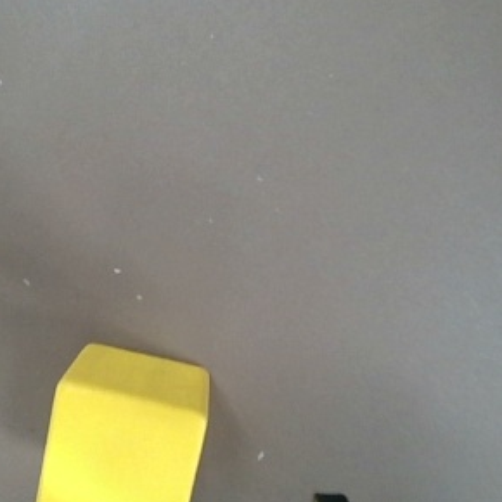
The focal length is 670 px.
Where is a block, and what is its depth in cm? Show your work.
Location: (123, 445)
Edge pixels: (50, 428), (200, 462)
Apparent span = √((200 − 50)² + (462 − 428)²) = 154 px
Real span ≈ 4.7 cm
Depth = focal length × real span / apparent span = 670 × 4.7 / 154 = 20.4 cm
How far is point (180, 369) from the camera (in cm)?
24.3
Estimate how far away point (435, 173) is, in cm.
23.7
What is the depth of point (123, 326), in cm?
25.4
